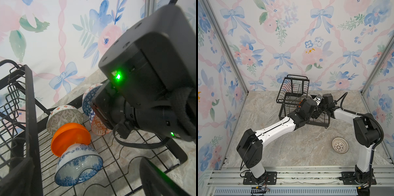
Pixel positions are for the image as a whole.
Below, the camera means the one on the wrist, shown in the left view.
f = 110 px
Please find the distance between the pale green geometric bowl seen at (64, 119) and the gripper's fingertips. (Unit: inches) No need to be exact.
9 in.
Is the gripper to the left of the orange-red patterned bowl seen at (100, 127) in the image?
Yes.
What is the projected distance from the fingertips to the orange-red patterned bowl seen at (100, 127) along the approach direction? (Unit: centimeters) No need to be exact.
15 cm.
